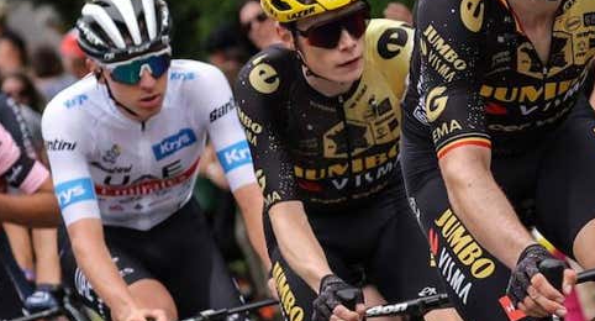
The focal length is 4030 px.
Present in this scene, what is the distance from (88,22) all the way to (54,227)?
2460 mm

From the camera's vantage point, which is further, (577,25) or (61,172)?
(61,172)

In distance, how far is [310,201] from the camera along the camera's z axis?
12.7m

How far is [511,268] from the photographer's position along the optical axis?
31.8 ft

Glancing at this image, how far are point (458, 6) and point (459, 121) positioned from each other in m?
0.32

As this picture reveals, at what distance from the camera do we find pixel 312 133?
40.1ft

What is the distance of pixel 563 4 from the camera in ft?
34.1

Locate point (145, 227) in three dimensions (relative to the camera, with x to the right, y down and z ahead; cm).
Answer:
(-53, 23, 1405)

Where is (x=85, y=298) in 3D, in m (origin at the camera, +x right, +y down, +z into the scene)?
(-0.74, 0.48, 14.01)

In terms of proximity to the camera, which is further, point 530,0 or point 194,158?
point 194,158

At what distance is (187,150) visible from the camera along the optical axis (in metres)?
13.8

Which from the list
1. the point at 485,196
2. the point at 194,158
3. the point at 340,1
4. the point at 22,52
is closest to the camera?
the point at 485,196

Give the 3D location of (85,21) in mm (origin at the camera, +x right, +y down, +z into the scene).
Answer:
(-669, -439, 12750)

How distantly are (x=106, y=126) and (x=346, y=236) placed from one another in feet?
3.69

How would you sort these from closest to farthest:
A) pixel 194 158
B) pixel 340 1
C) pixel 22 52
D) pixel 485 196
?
pixel 485 196 < pixel 340 1 < pixel 194 158 < pixel 22 52

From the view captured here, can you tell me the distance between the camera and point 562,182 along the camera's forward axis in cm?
1076

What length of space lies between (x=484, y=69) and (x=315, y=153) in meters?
1.99

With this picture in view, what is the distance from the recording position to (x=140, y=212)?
45.9 ft

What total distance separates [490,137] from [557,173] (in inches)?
8.3

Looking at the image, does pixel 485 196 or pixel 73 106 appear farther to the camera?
pixel 73 106

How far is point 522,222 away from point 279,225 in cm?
96

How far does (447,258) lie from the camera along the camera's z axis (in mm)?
10869

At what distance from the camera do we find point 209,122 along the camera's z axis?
13664 mm
